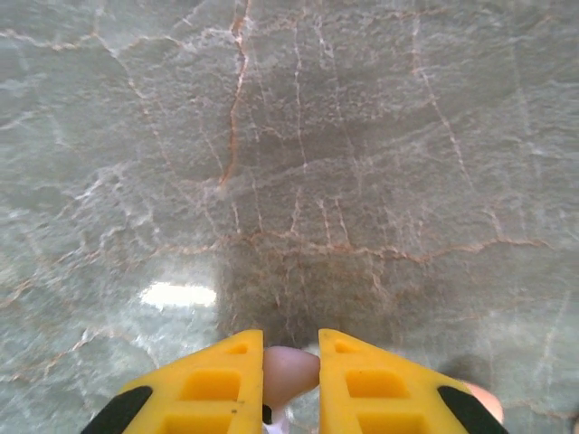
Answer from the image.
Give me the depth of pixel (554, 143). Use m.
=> About 0.082 m
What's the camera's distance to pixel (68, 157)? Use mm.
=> About 87 mm
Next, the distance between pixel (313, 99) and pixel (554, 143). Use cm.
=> About 5.7 cm
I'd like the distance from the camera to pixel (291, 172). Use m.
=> About 0.086 m
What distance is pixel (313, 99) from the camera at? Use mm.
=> About 81 mm
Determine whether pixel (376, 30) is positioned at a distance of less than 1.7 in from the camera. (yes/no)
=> No
